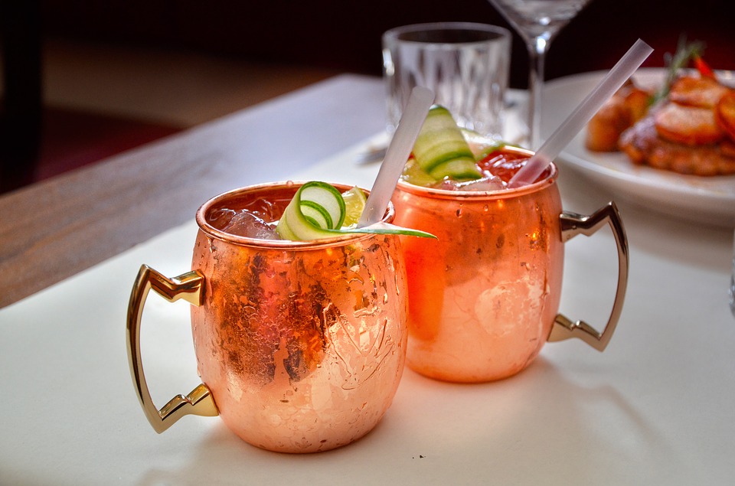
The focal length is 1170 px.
Operator: What depth would a depth sensor at the camera report for the white straw at (583, 114) (centimeters)? Use a full sentence.
Robot: The distance from the camera to the white straw at (583, 114) comes out to 49.8 centimeters.
Operator: Which has the larger depth value, the clear drinking glass at (450, 71) or the cucumber slice at (326, 216)? Use a full sentence.
Robot: In this photo, of the clear drinking glass at (450, 71) and the cucumber slice at (326, 216), the more distant one is the clear drinking glass.
Operator: Depth of the spot at (702, 298) minus depth of the spot at (473, 269) (centimeters)? Use a full sentence.
Robot: The range offset of the spot at (702, 298) beyond the spot at (473, 269) is 11.6 centimeters.
Operator: what depth is the orange drink in mug at (283, 327) at
[centimeters] Use a full sentence.
Robot: From the viewpoint of this photo, the orange drink in mug at (283, 327) is 45.6 centimeters away.
Operator: I'd like to know which is nearer the camera: the spot at (664, 251) or the spot at (378, 199). Use a full sentence.
Robot: Of the spot at (664, 251) and the spot at (378, 199), the camera is closer to the spot at (378, 199).
Operator: how far the white straw at (583, 114) from the orange drink in mug at (283, 327)
[centimeters] Use a full sentence.
Robot: distance from the white straw at (583, 114) to the orange drink in mug at (283, 327) is roughly 15.7 centimeters
